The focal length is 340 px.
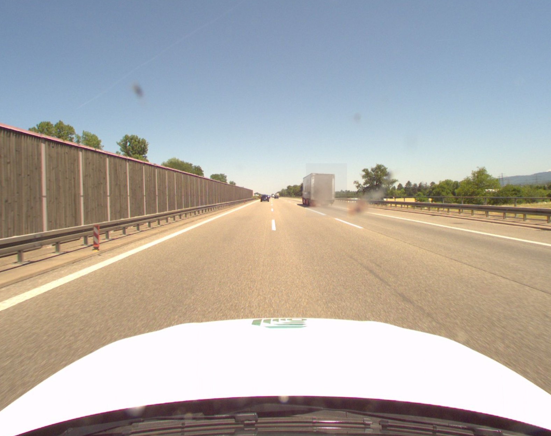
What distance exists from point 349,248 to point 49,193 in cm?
910

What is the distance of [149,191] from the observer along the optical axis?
18.7m

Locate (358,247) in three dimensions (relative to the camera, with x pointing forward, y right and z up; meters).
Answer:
(9.50, 2.31, -0.77)

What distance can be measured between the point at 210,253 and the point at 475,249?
694 cm

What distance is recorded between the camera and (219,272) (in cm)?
674

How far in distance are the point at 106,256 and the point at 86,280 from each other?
8.54ft

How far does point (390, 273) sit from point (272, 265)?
2.40m

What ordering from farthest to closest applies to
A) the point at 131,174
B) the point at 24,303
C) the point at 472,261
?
the point at 131,174 > the point at 472,261 > the point at 24,303

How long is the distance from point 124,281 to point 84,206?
747cm

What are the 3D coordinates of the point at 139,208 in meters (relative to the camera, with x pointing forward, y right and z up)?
(17.25, -6.94, 0.51)

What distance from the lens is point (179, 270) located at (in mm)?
7096

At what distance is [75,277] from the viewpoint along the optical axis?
657cm

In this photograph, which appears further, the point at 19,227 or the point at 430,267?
the point at 19,227

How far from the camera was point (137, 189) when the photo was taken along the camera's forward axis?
17.0m

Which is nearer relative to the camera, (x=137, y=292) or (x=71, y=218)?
(x=137, y=292)

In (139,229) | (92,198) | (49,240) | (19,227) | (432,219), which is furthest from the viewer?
(432,219)

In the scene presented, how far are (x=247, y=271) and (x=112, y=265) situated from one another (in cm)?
324

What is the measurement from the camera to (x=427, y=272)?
21.0 ft

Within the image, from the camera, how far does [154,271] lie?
703 centimetres

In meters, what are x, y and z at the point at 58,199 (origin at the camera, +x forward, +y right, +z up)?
(10.74, -6.90, 0.61)

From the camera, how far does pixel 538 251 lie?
8.40 metres

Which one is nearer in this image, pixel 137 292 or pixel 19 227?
pixel 137 292

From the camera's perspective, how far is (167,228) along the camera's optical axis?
15.2m
